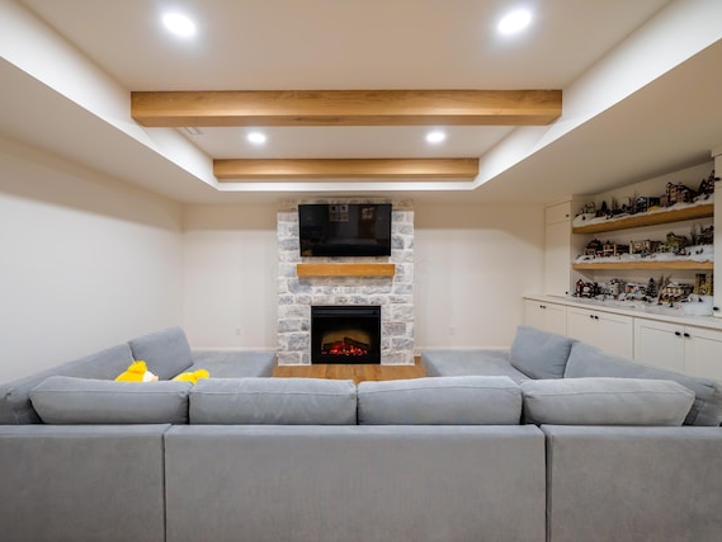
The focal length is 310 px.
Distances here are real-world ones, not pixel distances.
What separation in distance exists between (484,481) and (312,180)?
3.44 meters

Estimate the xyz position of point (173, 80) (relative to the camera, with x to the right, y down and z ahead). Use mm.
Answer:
(-1266, -1280, 2032)

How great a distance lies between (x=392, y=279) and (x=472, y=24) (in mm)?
3087

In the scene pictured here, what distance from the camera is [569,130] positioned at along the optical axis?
2205 mm

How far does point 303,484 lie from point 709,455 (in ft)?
5.14

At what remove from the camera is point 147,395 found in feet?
4.25

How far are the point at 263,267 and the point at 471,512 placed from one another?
400cm

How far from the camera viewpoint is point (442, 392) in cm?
134

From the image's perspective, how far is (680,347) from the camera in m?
2.54

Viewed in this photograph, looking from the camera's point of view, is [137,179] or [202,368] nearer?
[202,368]

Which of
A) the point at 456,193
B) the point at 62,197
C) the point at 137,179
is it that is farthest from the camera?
the point at 456,193

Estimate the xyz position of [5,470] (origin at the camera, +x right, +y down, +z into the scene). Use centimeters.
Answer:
(-137, 77, 114)

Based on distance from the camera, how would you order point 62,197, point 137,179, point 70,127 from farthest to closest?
point 137,179, point 62,197, point 70,127

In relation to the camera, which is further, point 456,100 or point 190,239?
point 190,239

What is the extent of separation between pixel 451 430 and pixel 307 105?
2.16m

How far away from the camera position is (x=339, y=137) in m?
2.97

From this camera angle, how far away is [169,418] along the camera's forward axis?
128 centimetres

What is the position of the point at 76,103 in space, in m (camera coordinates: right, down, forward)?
(-1.61, -0.95, 1.69)

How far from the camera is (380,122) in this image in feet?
7.59

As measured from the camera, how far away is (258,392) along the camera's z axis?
4.35ft

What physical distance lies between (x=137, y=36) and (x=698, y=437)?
3.19 meters

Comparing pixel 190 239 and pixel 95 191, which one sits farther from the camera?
pixel 190 239

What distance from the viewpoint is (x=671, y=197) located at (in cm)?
303
